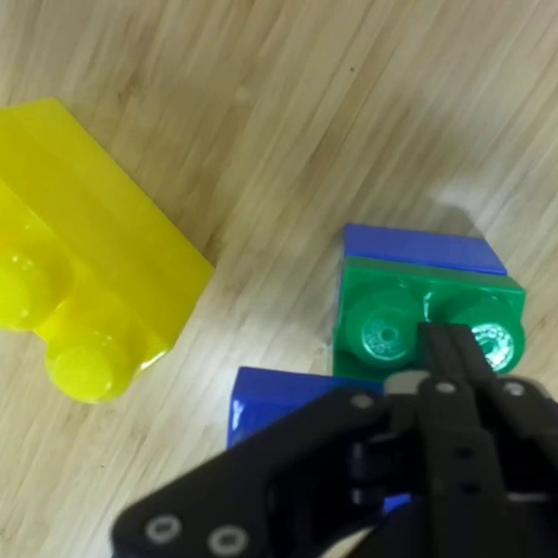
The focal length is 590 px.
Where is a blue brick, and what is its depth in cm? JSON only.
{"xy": [419, 247], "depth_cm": 23.6}
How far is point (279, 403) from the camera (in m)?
0.178
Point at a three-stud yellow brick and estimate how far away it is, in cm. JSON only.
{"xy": [6, 193], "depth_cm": 17.5}
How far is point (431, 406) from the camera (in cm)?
12.0
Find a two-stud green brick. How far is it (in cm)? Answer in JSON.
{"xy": [397, 296], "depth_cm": 19.8}
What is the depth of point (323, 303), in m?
0.271
